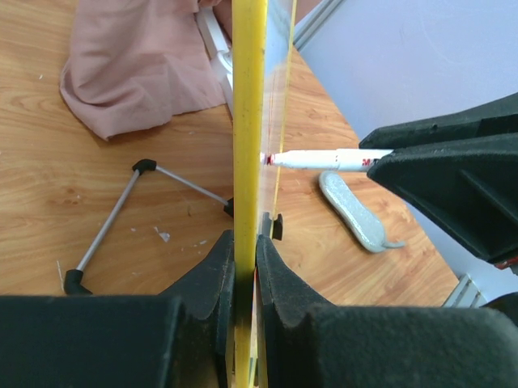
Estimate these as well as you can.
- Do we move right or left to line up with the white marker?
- right
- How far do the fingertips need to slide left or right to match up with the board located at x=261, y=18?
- 0.4 centimeters to the right
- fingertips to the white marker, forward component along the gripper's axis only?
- 2.5 centimeters
